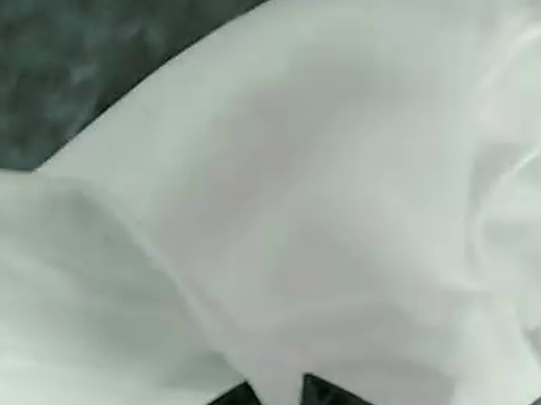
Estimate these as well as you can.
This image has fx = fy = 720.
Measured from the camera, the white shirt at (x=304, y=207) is 0.160 meters away.
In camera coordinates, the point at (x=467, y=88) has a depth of 0.152 meters.
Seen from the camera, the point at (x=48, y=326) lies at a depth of 0.158 meters.
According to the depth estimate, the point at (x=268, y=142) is 0.157 meters from the camera.
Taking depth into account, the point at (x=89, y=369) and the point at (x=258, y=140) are 0.062 meters apart.
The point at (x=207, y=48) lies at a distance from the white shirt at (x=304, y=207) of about 0.039 meters.
